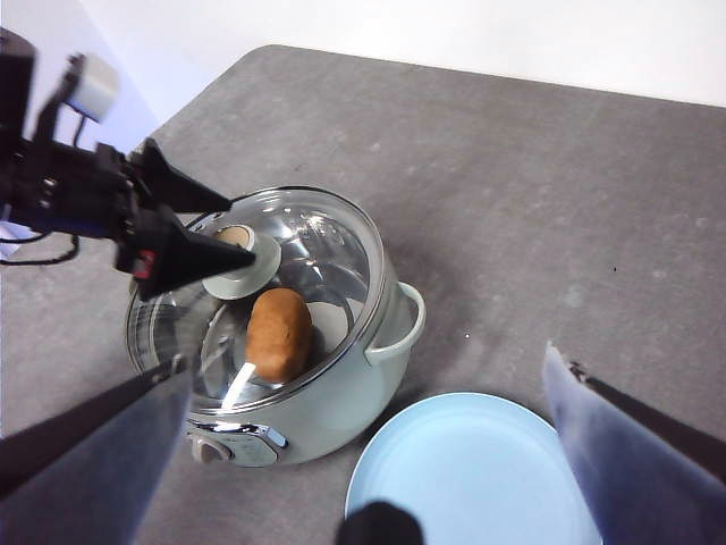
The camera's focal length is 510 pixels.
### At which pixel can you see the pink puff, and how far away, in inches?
Pink puff not found

